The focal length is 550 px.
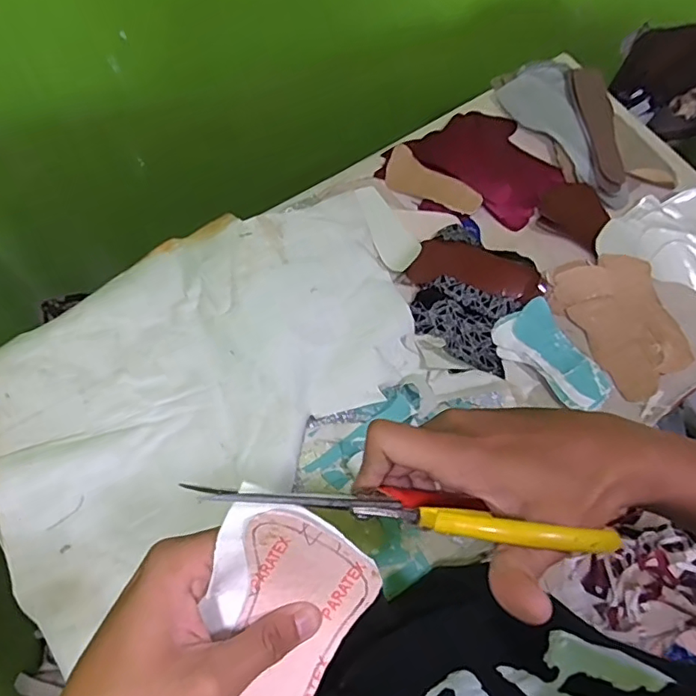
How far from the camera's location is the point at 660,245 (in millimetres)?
884

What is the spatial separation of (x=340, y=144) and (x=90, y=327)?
103.1 cm

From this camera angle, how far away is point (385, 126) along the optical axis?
1.507 meters

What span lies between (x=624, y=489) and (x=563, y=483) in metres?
0.033

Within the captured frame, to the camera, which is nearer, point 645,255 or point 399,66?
point 645,255

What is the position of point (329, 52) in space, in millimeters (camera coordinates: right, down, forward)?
(-49, -736, 1425)

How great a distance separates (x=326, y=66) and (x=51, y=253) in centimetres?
86.2

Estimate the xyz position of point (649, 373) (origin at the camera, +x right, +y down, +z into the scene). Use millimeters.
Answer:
(429, 38, 801)

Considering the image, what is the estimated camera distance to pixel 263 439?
721 mm

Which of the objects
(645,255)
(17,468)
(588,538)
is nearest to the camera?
(588,538)

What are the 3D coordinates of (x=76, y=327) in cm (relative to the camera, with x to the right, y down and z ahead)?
(-39.5, -2.9, 78.6)

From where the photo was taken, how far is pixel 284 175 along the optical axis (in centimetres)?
165.4

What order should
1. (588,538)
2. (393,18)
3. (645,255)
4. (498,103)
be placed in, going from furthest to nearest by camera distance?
(393,18) > (498,103) > (645,255) > (588,538)

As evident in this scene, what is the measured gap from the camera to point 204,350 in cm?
77.2

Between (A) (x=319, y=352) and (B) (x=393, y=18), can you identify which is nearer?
(A) (x=319, y=352)

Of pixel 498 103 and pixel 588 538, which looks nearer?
pixel 588 538

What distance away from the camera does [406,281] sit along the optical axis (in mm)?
848

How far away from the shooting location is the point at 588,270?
2.784 ft

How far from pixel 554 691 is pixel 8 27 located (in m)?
1.181

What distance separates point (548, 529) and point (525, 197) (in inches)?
32.24

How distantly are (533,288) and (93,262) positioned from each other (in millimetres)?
1186

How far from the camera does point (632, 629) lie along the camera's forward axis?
1370mm

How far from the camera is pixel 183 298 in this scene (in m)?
0.802
